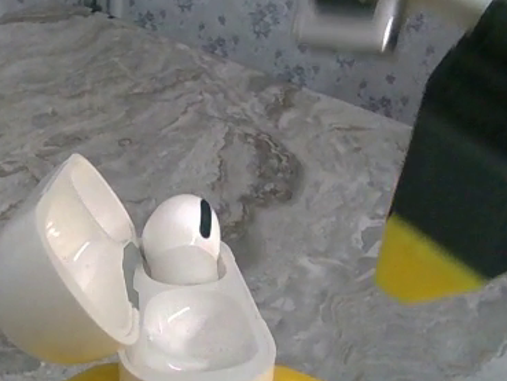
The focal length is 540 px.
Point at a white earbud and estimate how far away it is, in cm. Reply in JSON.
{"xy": [183, 231], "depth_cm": 9.5}
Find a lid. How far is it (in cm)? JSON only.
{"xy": [63, 256], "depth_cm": 6.2}
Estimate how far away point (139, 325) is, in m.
0.073
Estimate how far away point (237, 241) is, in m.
0.399
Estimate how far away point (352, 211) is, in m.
0.450
